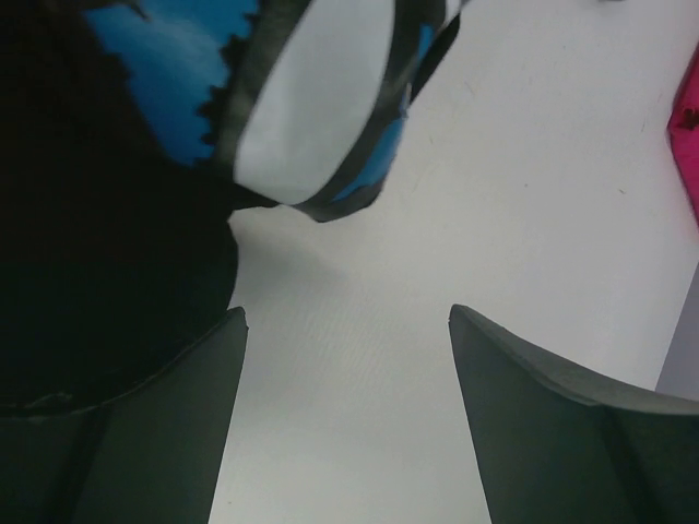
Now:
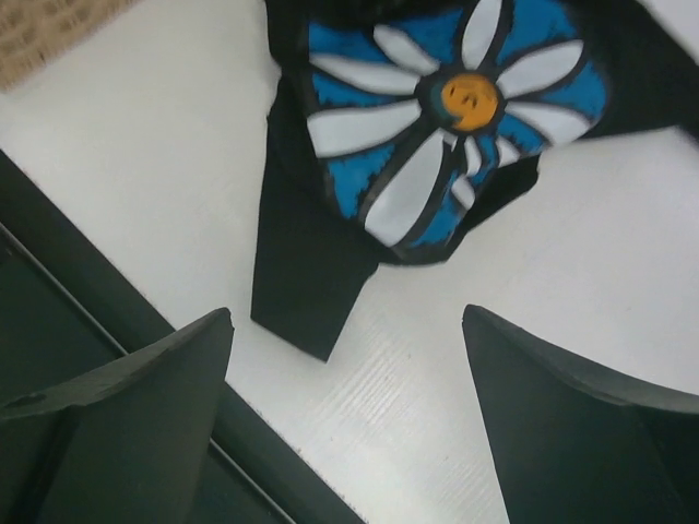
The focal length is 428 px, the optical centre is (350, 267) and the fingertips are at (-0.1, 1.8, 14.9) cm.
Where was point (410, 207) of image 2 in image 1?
[337, 126]
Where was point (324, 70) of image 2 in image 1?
out of view
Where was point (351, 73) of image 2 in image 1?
out of view
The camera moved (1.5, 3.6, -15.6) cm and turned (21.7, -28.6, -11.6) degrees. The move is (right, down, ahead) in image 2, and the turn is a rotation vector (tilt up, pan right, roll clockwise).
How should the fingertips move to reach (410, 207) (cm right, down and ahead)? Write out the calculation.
In image 1: (337, 126)
Lens distortion: small
Without the rotation = (337, 126) rotated by (-21.7, 28.6, 11.6) degrees = (578, 312)
Parallax in x = 578 − 410 = 168 px
Pixels from centre = 578 − 350 = 228 px
Depth = (focal length × move right − pixels from centre × move ahead) ÷ parallax = (428 × 1.5 − 228 × (-15.6)) ÷ 168 = (642 − (-3556.8)) ÷ 168 = 4198.8 ÷ 168 = 25.0 cm
Right of the camera = (x − centre x) × depth ÷ focal length = (410 − 350) × 25.0 ÷ 428 = 3.5 cm
Down from the camera = (y − centre y) × depth ÷ focal length = (207 − 267) × 25.0 ÷ 428 = -3.5 cm
Offset = (right, down, depth) − fingertips = (3.5, -3.5, 25.0) − (-0.1, 1.8, 14.9) = (3.6, -5.3, 10.1) cm
If I closed now, would that point be between the fingertips? no
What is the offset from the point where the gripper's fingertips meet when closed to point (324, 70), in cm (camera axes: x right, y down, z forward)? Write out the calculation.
In image 1: out of view, so can't triangulate
Estimated depth ≈ 26.4 cm
Right of the camera = (x − centre x) × depth ÷ focal length = (324 − 350) × 26.4 ÷ 428 = -1.6 cm
Down from the camera = (y − centre y) × depth ÷ focal length = (70 − 267) × 26.4 ÷ 428 = -12.2 cm
Offset = (right, down, depth) − fingertips = (-1.6, -12.2, 26.4) − (-0.1, 1.8, 14.9) = (-1.5, -14.0, 11.5) cm
If I closed now, would that point be between the fingertips? no
